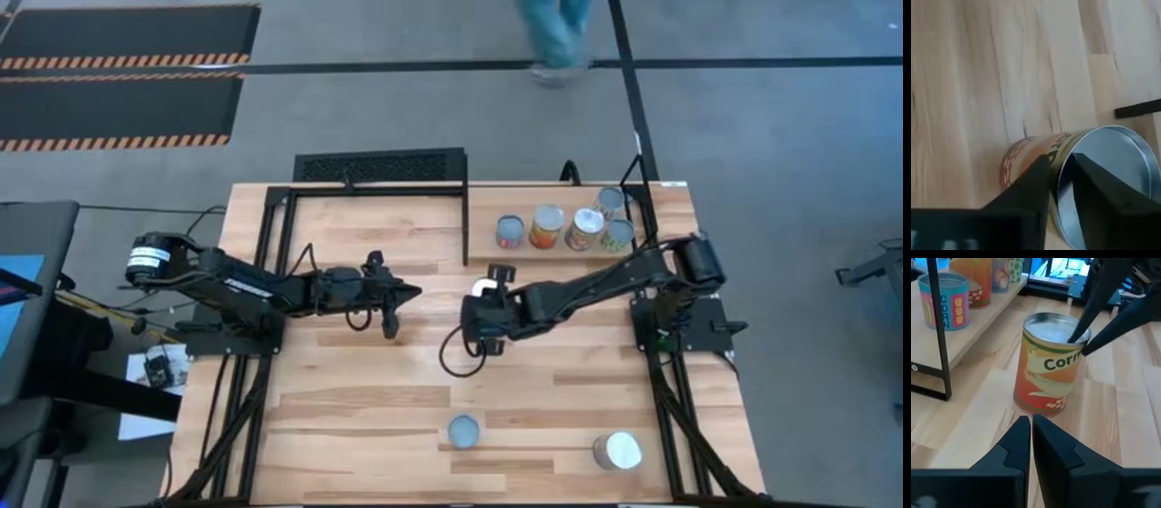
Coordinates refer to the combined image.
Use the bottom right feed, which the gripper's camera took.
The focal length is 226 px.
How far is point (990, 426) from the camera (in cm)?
24.4
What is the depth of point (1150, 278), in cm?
18.3
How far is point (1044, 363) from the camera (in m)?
0.214
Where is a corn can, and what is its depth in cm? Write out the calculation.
Pixel: (1052, 362)
Endpoints: (1019, 358), (1078, 368)
Apparent span = √((1078 − 1019)² + (368 − 358)²) = 60 px
Physical span ≈ 6.0 cm
Distance = focal length × physical span / apparent span = 226 × 6.0 / 60 = 22.6 cm
